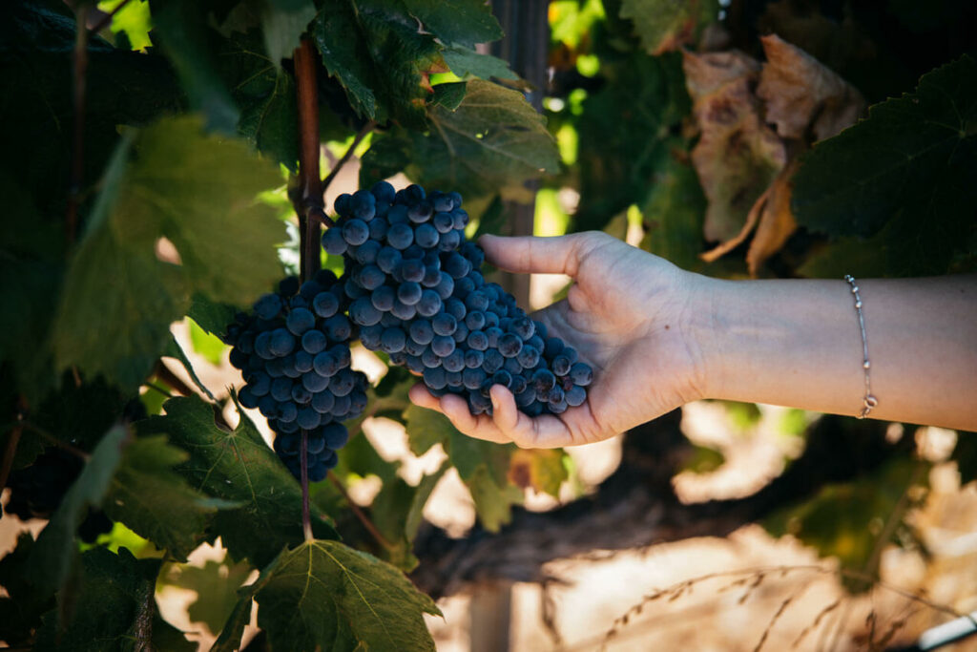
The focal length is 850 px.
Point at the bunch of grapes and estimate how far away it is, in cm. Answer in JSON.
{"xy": [444, 303], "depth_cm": 39.2}
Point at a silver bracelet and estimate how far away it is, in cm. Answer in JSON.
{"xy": [864, 353], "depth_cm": 45.0}
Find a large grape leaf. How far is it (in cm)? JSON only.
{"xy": [130, 236], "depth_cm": 31.3}
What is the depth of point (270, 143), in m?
0.409
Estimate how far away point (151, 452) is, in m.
0.316
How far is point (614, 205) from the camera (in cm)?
60.1
